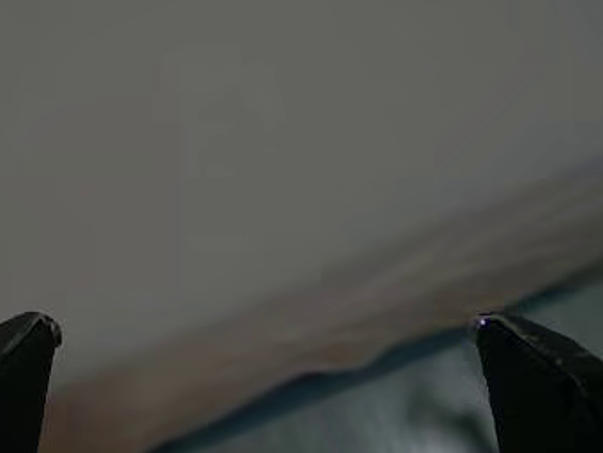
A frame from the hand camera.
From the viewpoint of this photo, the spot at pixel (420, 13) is 33.6 centimetres away.
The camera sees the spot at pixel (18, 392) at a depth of 9.1 centimetres.
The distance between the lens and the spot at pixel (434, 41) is 33.1 centimetres.
